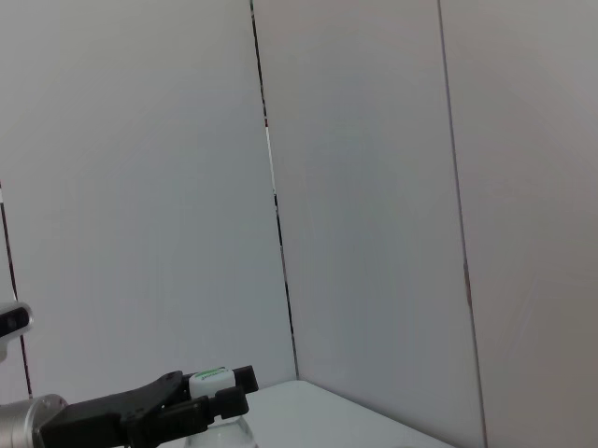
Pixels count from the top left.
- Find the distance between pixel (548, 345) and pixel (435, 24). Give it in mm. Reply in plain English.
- Pixel (548, 345) and pixel (435, 24) sit about 349 mm from each other.
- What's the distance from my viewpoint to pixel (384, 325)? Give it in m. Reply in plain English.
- The range from the camera to pixel (384, 325) is 0.752 m.
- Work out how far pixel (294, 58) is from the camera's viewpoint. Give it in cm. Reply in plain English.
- Pixel (294, 58) lies at roughly 84.3 cm from the camera.
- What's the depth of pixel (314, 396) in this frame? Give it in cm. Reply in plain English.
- Pixel (314, 396) lies at roughly 86.8 cm from the camera.
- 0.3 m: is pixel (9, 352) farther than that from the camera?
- Yes.
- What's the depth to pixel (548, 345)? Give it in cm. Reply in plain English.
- The camera sees pixel (548, 345) at a depth of 54.6 cm.
